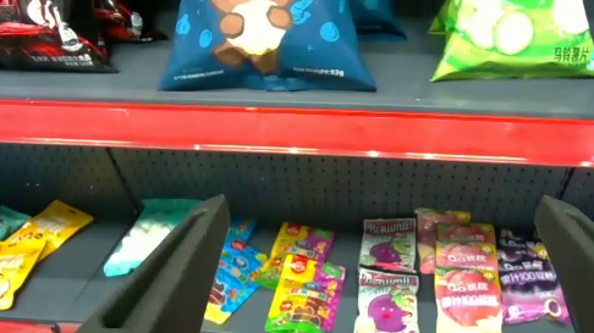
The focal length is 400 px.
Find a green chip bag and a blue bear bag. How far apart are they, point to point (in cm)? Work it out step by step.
Green chip bag: at (517, 38), depth ≈ 38.7 cm
Blue bear bag: at (262, 44), depth ≈ 35.9 cm
Difference in the image plane ≈ 24.0 cm
Depth difference = 38.7 - 35.9 = 2.8 cm
Distance = sqrt(difference in the image plane^2 + depth difference^2) = sqrt(24.0^2 + 2.8^2) = 24.2 cm
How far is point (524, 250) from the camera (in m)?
0.77
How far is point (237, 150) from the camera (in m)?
0.39
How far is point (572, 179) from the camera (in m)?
0.77
